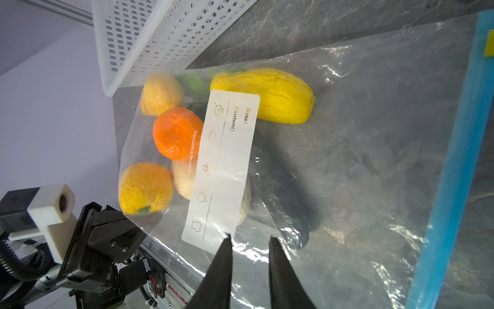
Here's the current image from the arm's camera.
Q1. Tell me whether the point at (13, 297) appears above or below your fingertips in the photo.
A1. In the photo, the point at (13, 297) is below the fingertips.

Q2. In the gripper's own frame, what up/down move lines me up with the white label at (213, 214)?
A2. Go 2.9 centimeters down.

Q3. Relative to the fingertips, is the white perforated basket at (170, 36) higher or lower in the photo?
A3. In the photo, the white perforated basket at (170, 36) appears higher than the fingertips.

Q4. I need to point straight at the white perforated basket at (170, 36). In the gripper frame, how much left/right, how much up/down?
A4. Move 8.8 centimeters left and 10.5 centimeters up.

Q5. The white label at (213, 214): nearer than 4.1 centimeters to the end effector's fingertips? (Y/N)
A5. N.

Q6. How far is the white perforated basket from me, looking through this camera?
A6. Roughly 19.8 centimeters.

